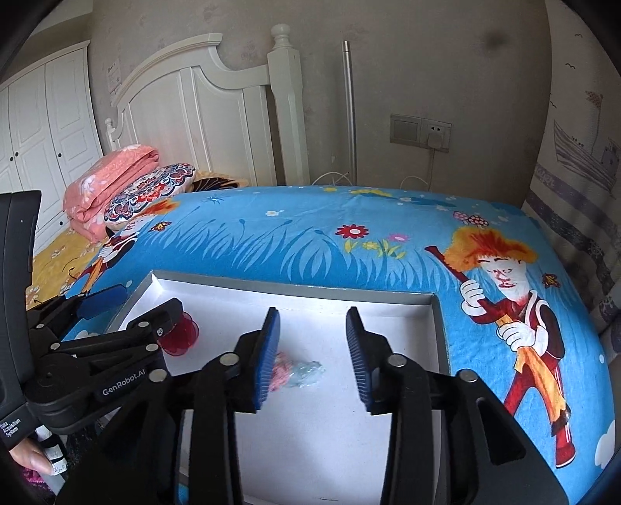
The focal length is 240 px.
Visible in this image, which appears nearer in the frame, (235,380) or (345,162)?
(235,380)

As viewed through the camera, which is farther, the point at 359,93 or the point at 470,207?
the point at 359,93

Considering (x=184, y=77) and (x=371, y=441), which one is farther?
(x=184, y=77)

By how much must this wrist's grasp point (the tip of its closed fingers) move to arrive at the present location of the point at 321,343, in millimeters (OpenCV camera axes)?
(6, 33, 55)

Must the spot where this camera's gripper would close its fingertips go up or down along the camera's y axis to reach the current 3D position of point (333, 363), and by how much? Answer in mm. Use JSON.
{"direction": "down", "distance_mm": 45}

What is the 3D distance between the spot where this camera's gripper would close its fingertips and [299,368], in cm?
6.3

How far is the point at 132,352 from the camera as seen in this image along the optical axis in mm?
87

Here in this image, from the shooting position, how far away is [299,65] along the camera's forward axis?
0.546 m

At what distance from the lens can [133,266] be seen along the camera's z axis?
29.3 cm

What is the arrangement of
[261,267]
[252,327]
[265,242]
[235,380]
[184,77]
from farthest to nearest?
[184,77]
[265,242]
[261,267]
[252,327]
[235,380]

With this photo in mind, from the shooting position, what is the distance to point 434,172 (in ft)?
2.010

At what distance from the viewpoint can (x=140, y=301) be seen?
21.1 centimetres

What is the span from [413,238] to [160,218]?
43.4 centimetres

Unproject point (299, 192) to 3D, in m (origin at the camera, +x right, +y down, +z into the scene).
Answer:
(-0.023, -0.111, 0.405)

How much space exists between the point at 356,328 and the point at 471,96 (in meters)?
0.701

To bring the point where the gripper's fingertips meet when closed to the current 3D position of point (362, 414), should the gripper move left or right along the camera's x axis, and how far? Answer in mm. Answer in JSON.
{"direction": "right", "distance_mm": 33}

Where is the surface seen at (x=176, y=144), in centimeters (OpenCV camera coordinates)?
(-63.3, -52.3, 89.8)

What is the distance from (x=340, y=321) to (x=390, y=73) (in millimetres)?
656

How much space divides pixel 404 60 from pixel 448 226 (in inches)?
20.02

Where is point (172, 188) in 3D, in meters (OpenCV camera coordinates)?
(-0.430, -0.210, 0.626)

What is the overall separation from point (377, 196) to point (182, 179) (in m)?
0.630

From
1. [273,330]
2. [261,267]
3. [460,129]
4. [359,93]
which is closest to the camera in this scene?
[273,330]

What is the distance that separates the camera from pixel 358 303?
0.638 feet

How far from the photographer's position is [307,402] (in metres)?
0.148

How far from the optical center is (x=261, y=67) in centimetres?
55.7

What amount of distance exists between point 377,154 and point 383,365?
70.8 cm

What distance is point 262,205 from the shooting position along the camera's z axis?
383 mm
